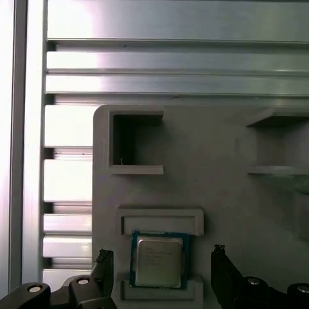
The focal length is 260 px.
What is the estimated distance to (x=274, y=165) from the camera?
0.181 meters

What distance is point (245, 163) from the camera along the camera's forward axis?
18.1 centimetres

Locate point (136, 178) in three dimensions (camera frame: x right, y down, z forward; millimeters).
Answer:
(-13, 17, 178)

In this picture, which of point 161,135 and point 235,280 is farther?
point 161,135

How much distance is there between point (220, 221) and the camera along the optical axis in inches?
7.04

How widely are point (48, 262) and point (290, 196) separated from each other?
182 millimetres

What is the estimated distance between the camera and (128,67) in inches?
7.46

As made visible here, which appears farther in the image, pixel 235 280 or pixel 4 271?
pixel 4 271

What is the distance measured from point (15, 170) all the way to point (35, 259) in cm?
6.7

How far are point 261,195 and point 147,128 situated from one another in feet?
0.306

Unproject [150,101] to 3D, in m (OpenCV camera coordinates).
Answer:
(-0.003, -0.039, 0.189)

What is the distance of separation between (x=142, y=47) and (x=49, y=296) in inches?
6.61

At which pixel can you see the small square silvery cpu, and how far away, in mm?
[160, 261], 163 mm

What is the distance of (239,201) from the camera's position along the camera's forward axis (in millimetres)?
180

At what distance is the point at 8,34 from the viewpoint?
186mm

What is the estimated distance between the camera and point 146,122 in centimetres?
17.0

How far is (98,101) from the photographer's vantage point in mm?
189
